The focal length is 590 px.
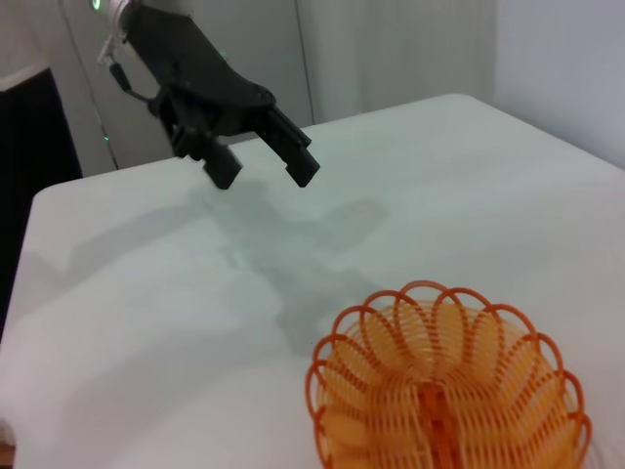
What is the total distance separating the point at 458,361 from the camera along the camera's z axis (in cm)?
37.2

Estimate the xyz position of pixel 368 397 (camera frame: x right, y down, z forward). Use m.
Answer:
(0.030, 0.096, 0.354)

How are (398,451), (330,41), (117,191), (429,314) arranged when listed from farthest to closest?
(330,41) > (117,191) > (429,314) > (398,451)

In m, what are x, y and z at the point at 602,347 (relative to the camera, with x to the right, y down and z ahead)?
(0.197, 0.077, 0.415)

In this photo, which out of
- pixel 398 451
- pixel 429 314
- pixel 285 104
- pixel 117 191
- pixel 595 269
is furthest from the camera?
pixel 285 104

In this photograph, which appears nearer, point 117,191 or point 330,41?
point 117,191

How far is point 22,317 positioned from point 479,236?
410mm

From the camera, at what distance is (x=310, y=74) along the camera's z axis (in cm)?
195.0

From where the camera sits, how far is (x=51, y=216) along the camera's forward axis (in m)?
0.674

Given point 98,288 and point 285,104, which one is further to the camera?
point 285,104

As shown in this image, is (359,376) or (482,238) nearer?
(359,376)

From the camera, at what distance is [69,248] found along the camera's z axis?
60.8 centimetres

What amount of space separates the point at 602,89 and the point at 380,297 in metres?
0.409

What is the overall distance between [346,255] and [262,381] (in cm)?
16.6

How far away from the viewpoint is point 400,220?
59.1cm

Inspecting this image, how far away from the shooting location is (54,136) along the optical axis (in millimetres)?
1316

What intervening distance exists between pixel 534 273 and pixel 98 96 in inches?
65.70

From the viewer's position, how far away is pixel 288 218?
616 millimetres

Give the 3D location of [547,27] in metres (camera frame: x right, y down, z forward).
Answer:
(0.274, -0.250, 0.718)

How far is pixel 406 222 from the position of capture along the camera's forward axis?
587 millimetres

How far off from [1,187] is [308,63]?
106.3cm

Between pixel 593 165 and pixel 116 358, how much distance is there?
0.523 m

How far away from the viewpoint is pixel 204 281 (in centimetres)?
53.1
